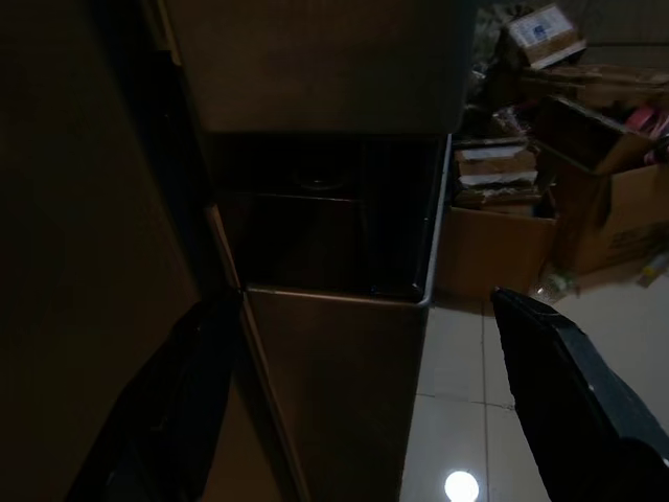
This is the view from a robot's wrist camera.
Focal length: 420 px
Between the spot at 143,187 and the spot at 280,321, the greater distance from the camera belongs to the spot at 280,321.
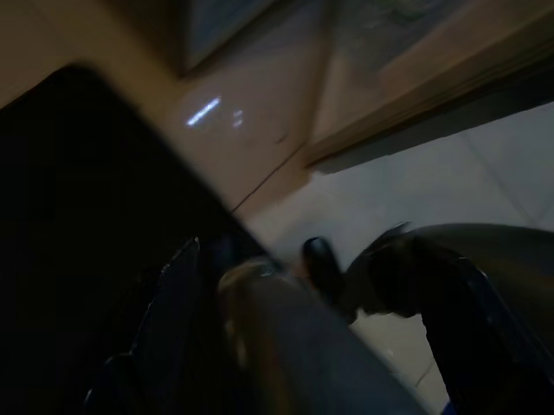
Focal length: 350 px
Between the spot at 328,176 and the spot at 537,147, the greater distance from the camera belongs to the spot at 537,147.
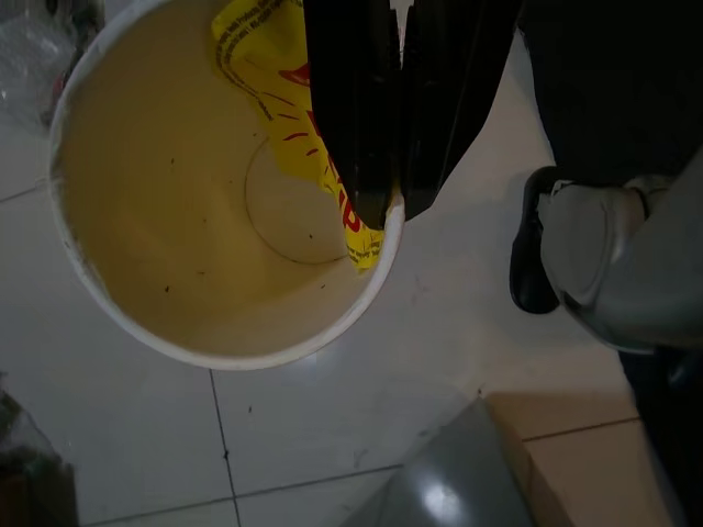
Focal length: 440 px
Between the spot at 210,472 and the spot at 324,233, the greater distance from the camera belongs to the spot at 210,472.
